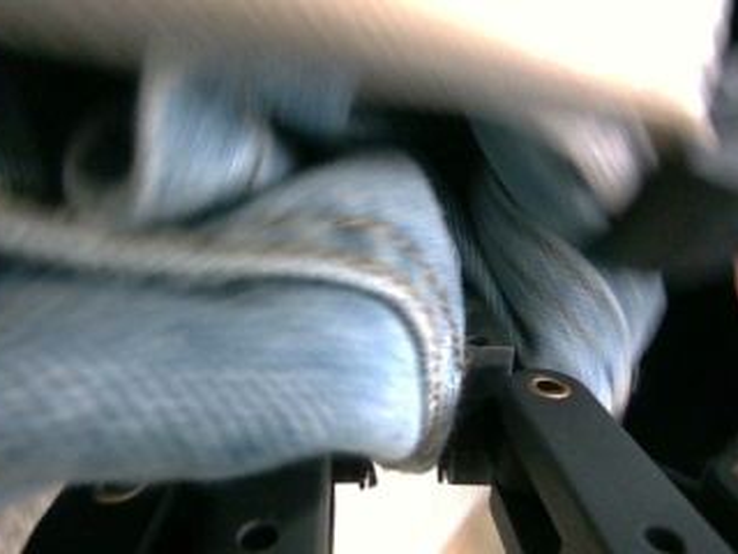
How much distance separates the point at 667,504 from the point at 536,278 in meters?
0.061

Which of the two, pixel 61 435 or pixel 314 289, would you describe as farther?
pixel 314 289

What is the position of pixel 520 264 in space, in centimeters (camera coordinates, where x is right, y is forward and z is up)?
(3.3, 11.0, 0.3)

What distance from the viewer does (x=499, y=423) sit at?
0.078 meters

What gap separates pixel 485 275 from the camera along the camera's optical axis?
11.4 cm

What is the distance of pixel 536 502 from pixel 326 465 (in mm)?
33

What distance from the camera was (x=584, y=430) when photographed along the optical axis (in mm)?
66

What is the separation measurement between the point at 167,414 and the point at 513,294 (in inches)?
3.21

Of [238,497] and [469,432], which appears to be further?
[469,432]

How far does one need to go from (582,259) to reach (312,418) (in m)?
0.077

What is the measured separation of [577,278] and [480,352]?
41 millimetres

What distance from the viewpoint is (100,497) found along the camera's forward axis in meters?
0.054

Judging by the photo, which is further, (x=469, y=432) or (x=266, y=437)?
(x=469, y=432)

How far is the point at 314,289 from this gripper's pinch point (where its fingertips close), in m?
0.045

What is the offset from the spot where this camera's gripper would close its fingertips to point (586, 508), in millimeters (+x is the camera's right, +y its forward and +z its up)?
(18, -60, -18)

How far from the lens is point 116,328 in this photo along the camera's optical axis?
5.2 centimetres

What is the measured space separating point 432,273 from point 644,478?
0.114ft

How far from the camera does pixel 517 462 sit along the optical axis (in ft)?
0.246

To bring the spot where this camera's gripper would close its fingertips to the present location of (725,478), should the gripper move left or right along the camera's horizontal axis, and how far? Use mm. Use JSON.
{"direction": "right", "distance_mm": 37}

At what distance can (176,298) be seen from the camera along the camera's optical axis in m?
0.056

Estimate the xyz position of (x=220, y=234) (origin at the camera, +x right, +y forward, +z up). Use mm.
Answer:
(-20, 67, 6)

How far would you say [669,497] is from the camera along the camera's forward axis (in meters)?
0.055

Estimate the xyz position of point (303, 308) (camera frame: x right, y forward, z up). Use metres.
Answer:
(-0.008, 0.063, -0.004)

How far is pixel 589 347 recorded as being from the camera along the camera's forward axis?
4.37 inches
